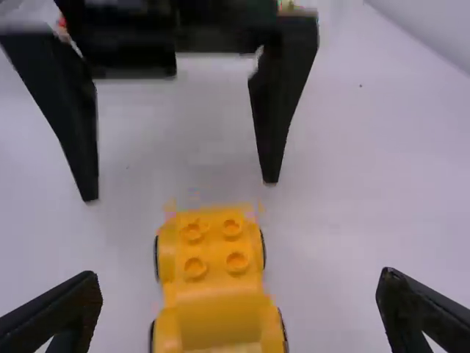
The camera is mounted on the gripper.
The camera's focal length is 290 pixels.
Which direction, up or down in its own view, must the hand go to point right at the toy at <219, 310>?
down
